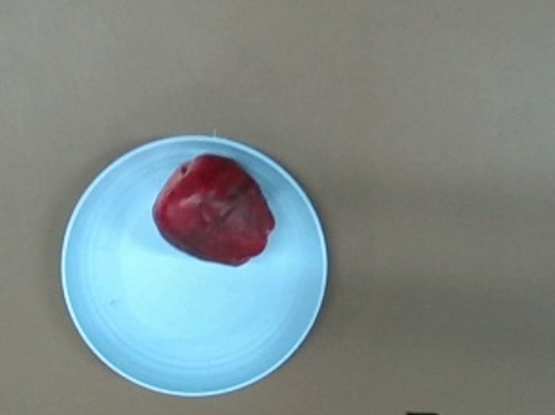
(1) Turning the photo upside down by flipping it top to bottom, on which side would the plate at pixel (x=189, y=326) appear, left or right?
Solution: left
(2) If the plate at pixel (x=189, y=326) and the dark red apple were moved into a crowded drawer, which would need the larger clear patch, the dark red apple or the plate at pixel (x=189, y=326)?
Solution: the plate
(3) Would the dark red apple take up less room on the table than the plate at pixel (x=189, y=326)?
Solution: yes
